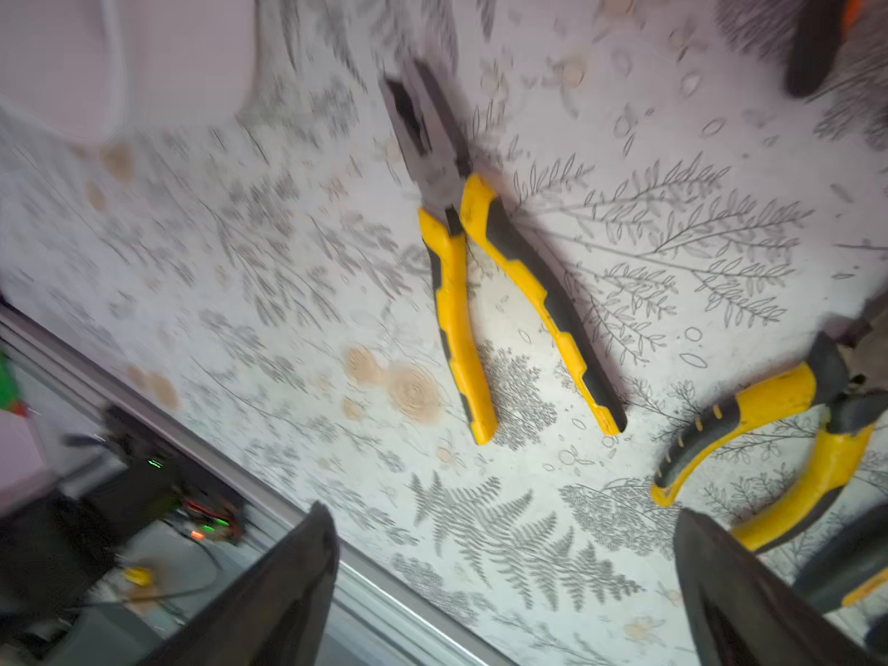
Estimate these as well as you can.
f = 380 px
Input: If the end effector travels 35 mm straight along where it's pointed, does it stop short of the yellow-and-black pliers at pixel column 852, row 372? True or false?
Output: True.
Input: What's the approach-axis offset to the yellow-handled pliers at pixel column 462, row 207 from the fingertips?
Output: Roughly 104 mm.
Input: Please report the left/right offset of the yellow-handled pliers at pixel column 462, row 207 from the gripper.
Output: 18 mm to the left.
